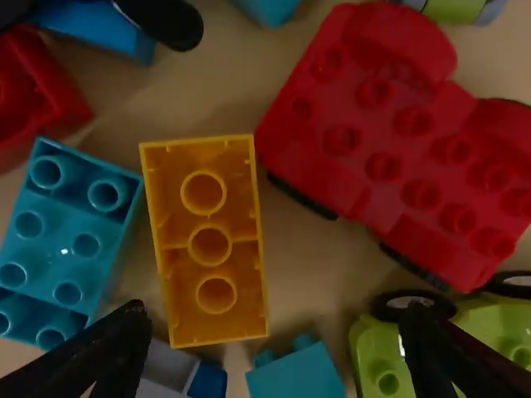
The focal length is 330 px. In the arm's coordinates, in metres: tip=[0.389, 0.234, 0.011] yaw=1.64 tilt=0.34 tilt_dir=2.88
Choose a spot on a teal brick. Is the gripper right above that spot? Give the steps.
Teal brick: at (62, 240)
Going straight down, the gripper lands at: (271, 307)
Offset right in the image ~ -0.062 m
Offset up in the image ~ 0.023 m
Image right, in the arm's axes = (cos(yaw), sin(yaw)) = (cos(1.64), sin(1.64)) = (-0.069, 0.998)
Image up, in the arm's axes = (-sin(yaw), cos(yaw)) = (-0.998, -0.069)
Move = offset right * image right + offset up * image up = -0.062 * (-0.069, 0.998) + 0.023 * (-0.998, -0.069) = (-0.019, -0.063) m
Target = tip + move = (0.389, 0.234) + (-0.019, -0.063) = (0.370, 0.171) m
Length of the move = sqrt((-0.019)**2 + (-0.063)**2) = 0.066 m
Lined up (within 0.02 m)? 0.066 >= 0.02, so no
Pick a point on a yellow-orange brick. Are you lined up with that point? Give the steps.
Yellow-orange brick: at (209, 240)
Going straight down, the gripper lands at: (271, 307)
Offset right in the image ~ -0.020 m
Offset up in the image ~ 0.021 m
Image right, in the arm's axes = (cos(yaw), sin(yaw)) = (cos(1.64), sin(1.64)) = (-0.069, 0.998)
Image up, in the arm's axes = (-sin(yaw), cos(yaw)) = (-0.998, -0.069)
Move = offset right * image right + offset up * image up = -0.020 * (-0.069, 0.998) + 0.021 * (-0.998, -0.069) = (-0.020, -0.021) m
Target = tip + move = (0.389, 0.234) + (-0.020, -0.021) = (0.369, 0.213) m
Length of the move = sqrt((-0.020)**2 + (-0.021)**2) = 0.029 m
Lined up (within 0.02 m)? 0.029 >= 0.02, so no
